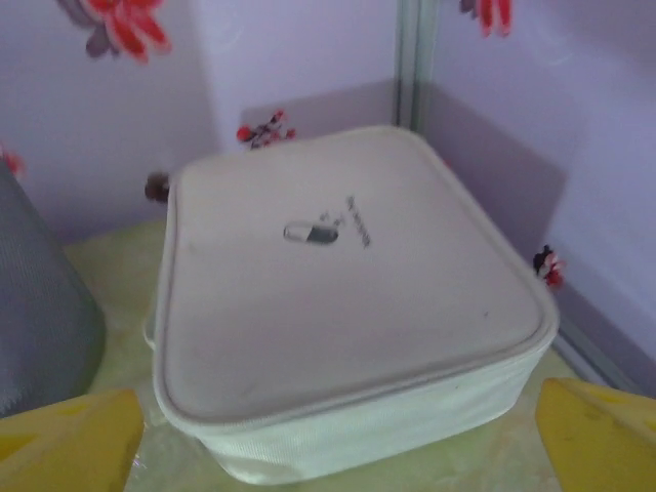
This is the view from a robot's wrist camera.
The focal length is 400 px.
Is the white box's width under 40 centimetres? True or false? True.
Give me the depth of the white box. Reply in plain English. Maybe 22.6 centimetres.
